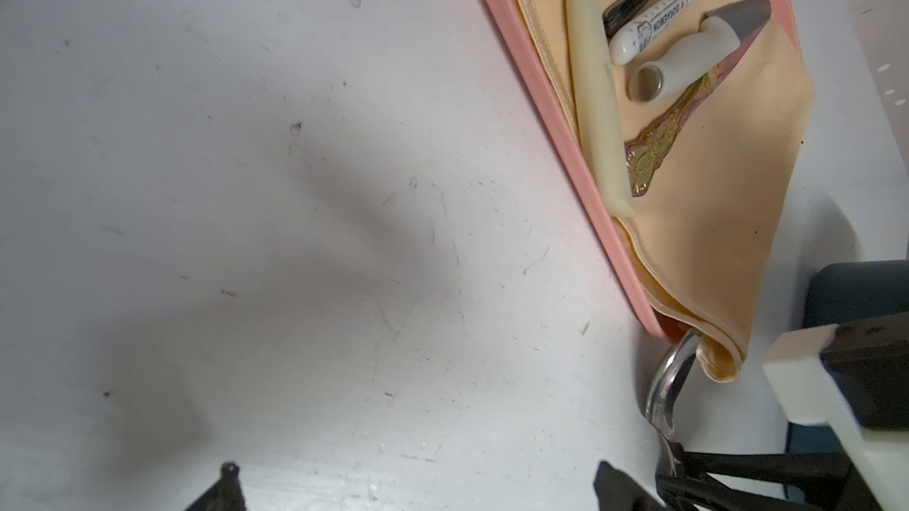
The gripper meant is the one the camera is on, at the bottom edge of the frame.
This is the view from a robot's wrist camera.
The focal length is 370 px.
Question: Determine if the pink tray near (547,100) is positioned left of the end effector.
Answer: No.

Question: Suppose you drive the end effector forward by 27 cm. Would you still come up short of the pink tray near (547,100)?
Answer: No.

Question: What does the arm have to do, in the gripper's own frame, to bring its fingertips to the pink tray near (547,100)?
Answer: 5.4 cm right, 7.9 cm up and 11.2 cm forward.

